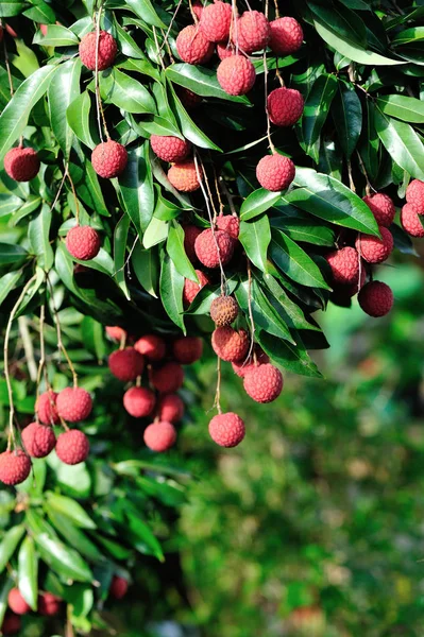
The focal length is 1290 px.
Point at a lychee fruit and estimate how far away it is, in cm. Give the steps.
Pixel: (102, 48)
Opposite edges: (94, 70), (102, 31)
Apparent size = sqrt((102 - 94)**2 + (70 - 31)**2) = 40 px
True size ~ 3.4 cm
Depth = focal length * true size / apparent size = 1290 * 3.4 / 40 = 109.7 cm
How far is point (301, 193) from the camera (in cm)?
110.3
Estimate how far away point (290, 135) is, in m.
1.15
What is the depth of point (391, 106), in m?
1.13
